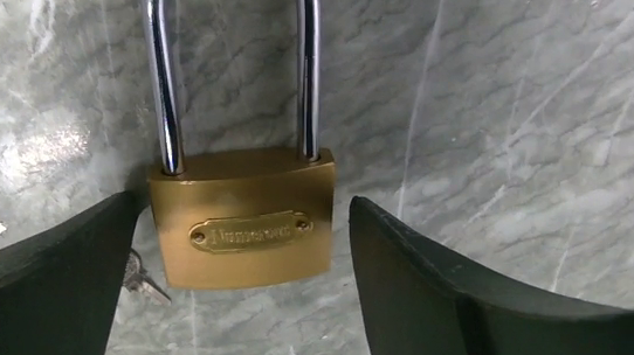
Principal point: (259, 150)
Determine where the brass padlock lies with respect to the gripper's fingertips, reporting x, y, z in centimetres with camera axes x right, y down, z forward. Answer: (0.0, 0.3, -0.8)
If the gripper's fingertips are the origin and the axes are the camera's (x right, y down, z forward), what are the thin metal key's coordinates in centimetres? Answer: (-3.9, 3.1, 2.0)
